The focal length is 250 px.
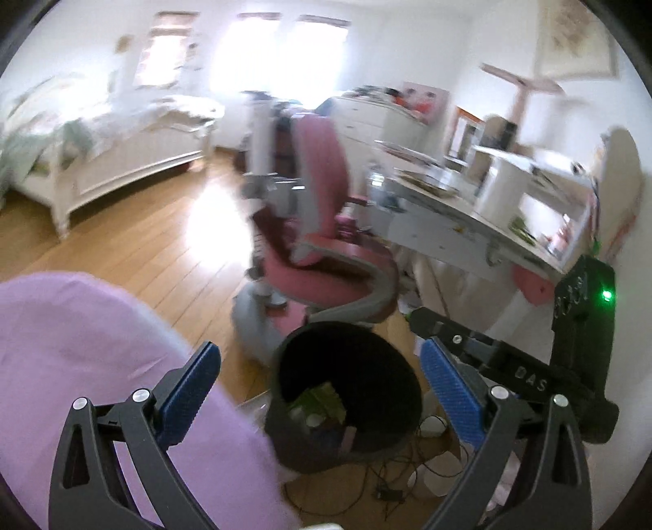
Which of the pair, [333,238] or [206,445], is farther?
[333,238]

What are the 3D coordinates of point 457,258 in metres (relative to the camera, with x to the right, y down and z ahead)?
(0.292, -0.031, 0.481)

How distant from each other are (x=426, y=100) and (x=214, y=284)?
2.69 metres

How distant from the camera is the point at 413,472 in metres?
0.64

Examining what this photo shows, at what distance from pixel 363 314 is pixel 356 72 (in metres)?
3.26

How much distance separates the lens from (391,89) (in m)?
2.11

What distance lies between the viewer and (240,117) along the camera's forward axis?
3.08 metres

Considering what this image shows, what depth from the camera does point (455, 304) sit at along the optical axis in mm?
1004

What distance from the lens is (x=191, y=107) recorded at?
1768mm

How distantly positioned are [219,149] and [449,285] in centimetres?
370.7

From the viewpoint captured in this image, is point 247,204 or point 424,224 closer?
point 424,224

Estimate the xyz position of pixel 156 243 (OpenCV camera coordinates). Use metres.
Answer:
(-0.974, -0.174, 1.256)

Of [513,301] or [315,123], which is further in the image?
[315,123]

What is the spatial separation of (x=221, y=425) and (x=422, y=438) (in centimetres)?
90.8

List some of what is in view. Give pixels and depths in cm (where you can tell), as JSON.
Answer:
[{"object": "white desk", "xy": [468, 220], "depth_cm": 32.5}, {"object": "black round trash bin", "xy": [346, 396], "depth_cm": 59.6}, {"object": "pink swivel chair", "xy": [322, 245], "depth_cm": 54.2}, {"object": "white bed", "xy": [106, 163]}]

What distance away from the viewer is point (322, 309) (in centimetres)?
66.9

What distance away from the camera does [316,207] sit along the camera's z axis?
0.56 metres

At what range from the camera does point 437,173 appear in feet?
1.66
